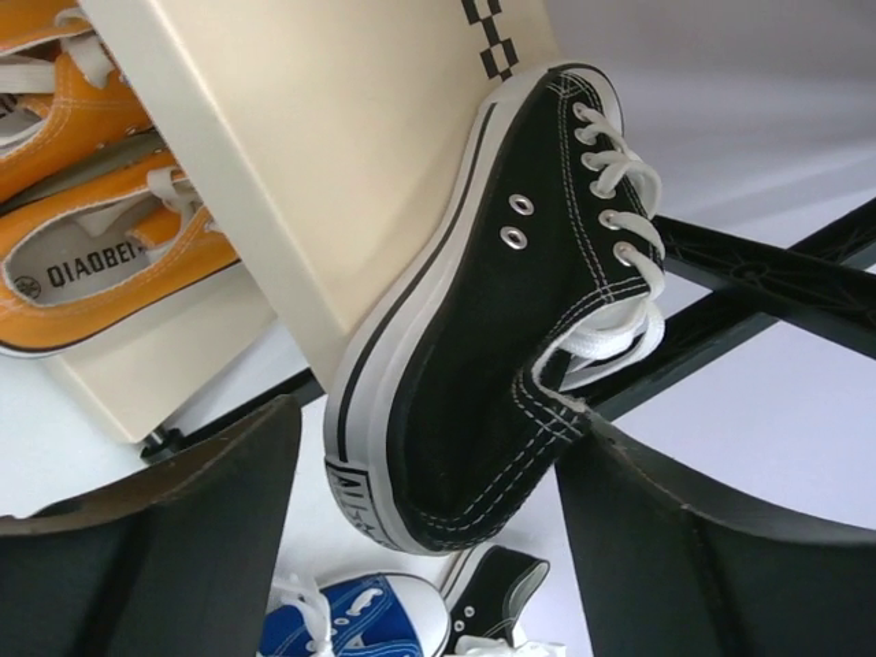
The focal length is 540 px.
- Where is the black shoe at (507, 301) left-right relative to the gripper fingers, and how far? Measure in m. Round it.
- Looks like 0.02 m right.
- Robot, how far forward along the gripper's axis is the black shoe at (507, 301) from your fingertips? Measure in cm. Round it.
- That'd be 2 cm.
